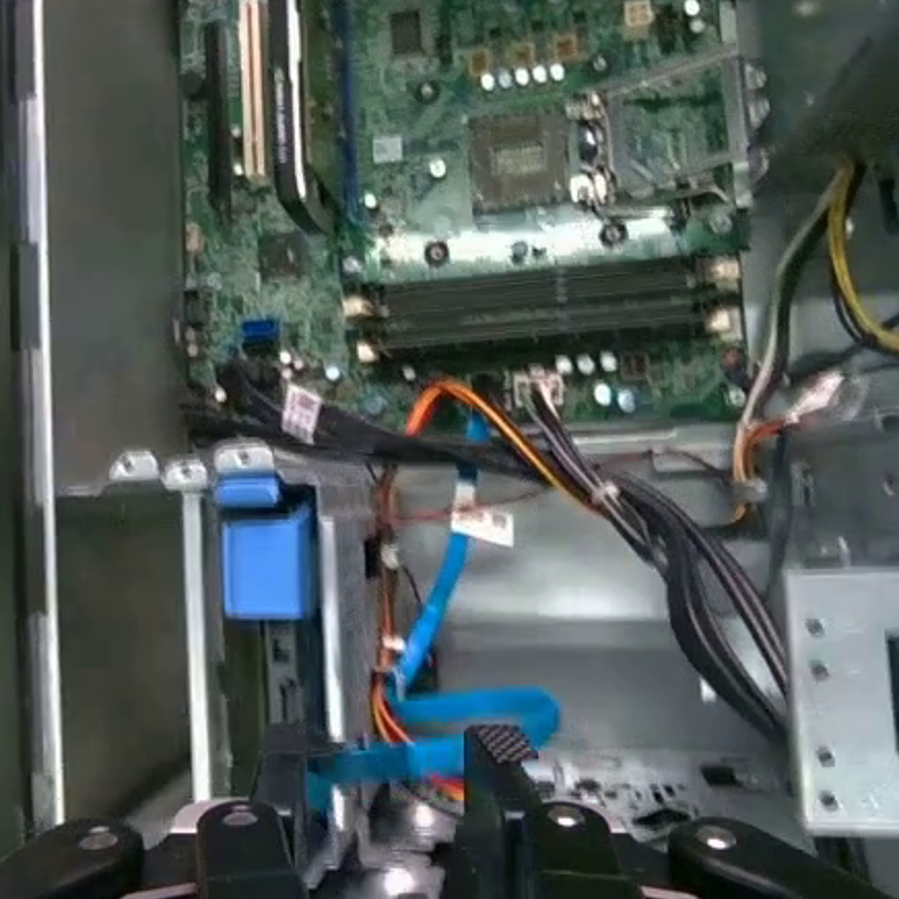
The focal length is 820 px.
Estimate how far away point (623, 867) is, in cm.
10.9
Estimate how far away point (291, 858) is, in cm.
10.4
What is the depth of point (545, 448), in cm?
30.6
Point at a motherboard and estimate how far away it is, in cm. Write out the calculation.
Pixel: (471, 159)
Edges: (184, 183), (749, 183)
Apparent size = 749 - 184 = 565 px
Physical size: about 25.3 cm
Distance from the camera = focal length * physical size / apparent size = 820 * 25.3 / 565 = 36.7 cm
